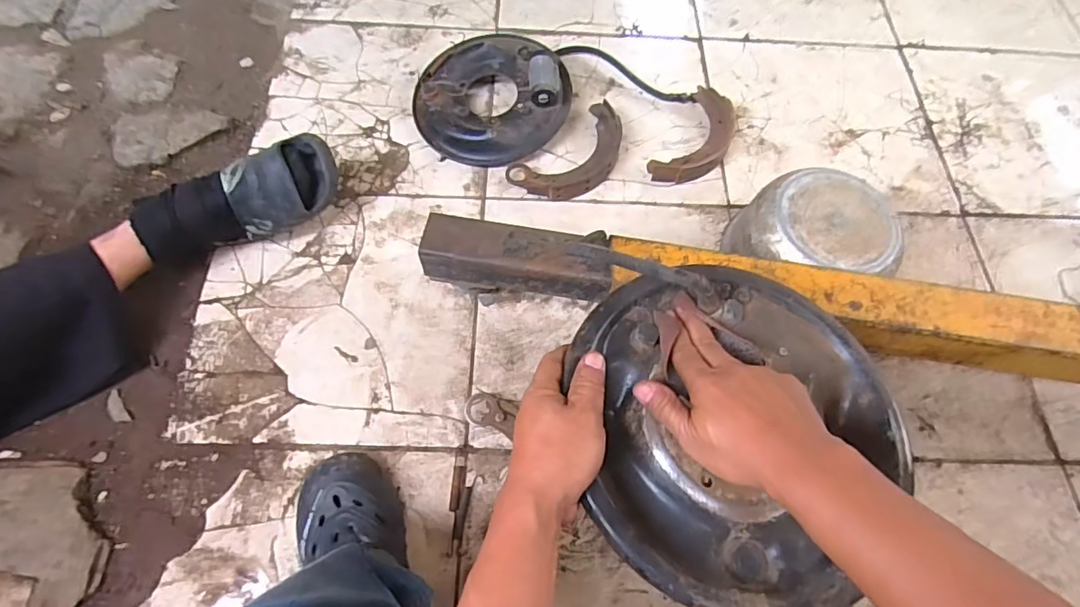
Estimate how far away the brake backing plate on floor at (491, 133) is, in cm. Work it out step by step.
Edge pixels: (412, 100), (571, 100)
Real size parallel to the image plane ≈ 27.5 cm
Size in the image = 571 - 412 = 159 px
Focal length ≈ 530 px
Distance from the camera = focal length × real size / size in the image = 530 × 27.5 / 159 = 91.7 cm
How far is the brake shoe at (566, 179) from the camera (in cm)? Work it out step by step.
Edge pixels: (511, 184), (613, 108)
Real size parallel to the image plane ≈ 21.3 cm
Size in the image = √((613 - 511)² + (184 - 108)²) = 127 px
Distance from the camera = focal length × real size / size in the image = 530 × 21.3 / 127 = 88.9 cm
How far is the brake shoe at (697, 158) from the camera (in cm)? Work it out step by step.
Edge pixels: (714, 89), (653, 181)
Real size parallel to the image plane ≈ 19.1 cm
Size in the image = √((714 - 653)² + (181 - 89)²) = 110 px
Distance from the camera = focal length × real size / size in the image = 530 × 19.1 / 110 = 92.0 cm
